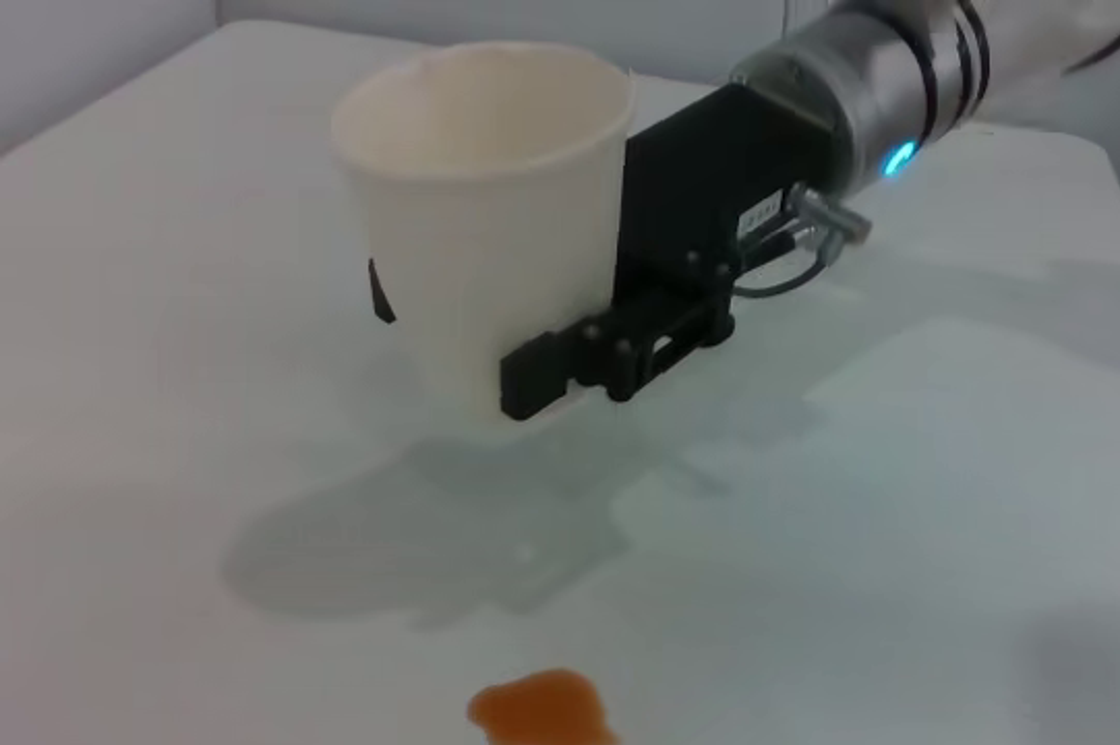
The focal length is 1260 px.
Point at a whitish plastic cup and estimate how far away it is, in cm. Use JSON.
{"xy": [485, 222], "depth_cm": 30.1}
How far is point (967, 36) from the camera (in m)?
0.43
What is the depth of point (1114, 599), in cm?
43.7
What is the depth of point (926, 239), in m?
0.69
